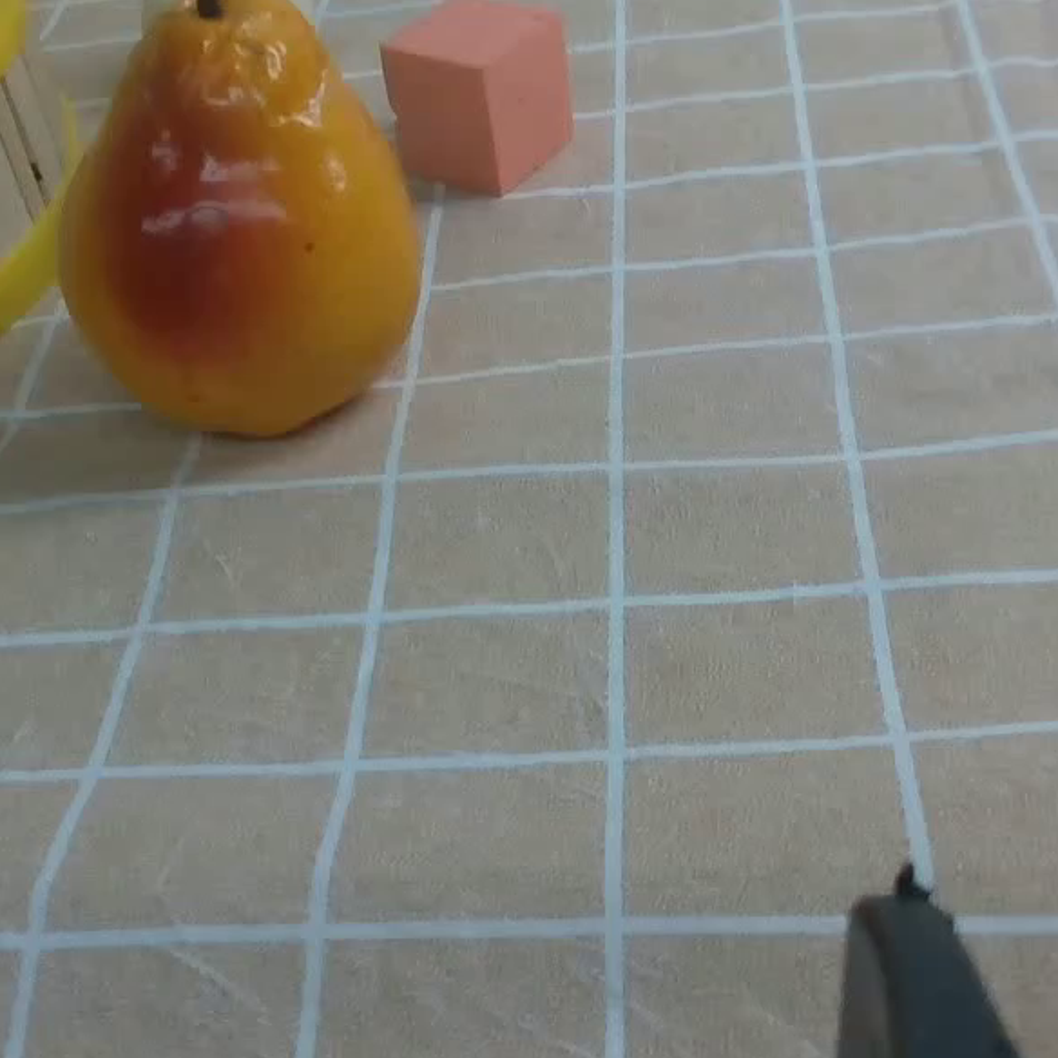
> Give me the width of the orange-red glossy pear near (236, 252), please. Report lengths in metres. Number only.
0.076
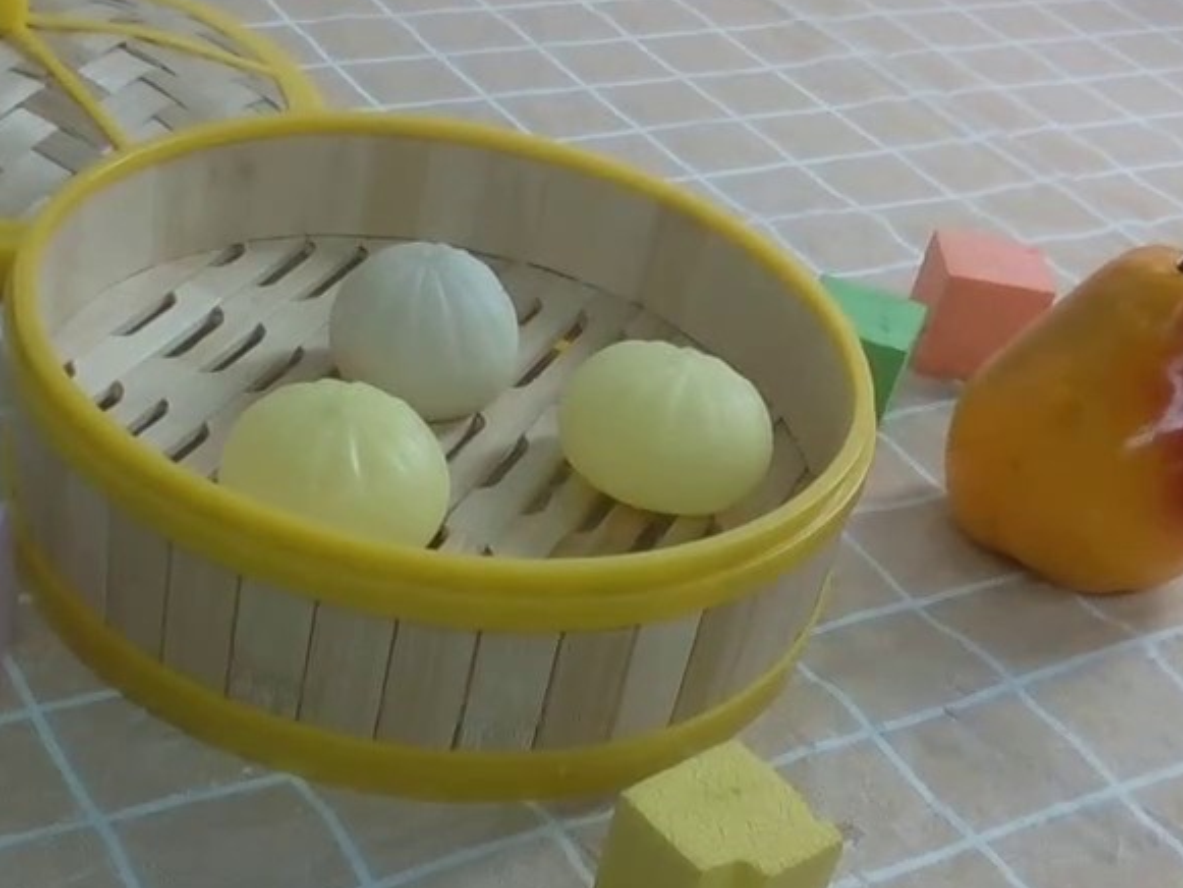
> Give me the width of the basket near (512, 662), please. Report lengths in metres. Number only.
0.198
